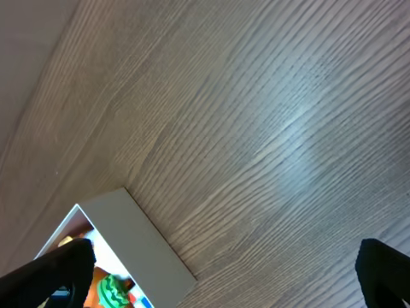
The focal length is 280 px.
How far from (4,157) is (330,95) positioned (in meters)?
0.64

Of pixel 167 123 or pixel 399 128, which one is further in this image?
pixel 167 123

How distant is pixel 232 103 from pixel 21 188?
493 millimetres

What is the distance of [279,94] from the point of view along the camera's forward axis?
335 millimetres

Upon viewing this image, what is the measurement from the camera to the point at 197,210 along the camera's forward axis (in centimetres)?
40.9

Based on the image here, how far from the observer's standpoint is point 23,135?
56.6 cm

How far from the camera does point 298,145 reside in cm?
33.3

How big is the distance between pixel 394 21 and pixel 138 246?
416 millimetres

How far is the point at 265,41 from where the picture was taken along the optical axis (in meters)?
0.33

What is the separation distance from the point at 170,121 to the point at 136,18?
0.16 meters

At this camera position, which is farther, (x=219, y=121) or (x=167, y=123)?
(x=167, y=123)

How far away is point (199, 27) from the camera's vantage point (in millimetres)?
371

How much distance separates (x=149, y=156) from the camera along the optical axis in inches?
17.14

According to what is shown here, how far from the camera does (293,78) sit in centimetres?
32.5

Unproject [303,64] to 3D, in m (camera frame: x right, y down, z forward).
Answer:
(0.116, -0.106, 0.318)

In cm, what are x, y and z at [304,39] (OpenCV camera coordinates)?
(11.6, -13.3, 31.4)

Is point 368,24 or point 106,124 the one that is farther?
point 106,124

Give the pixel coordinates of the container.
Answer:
[143, 243]
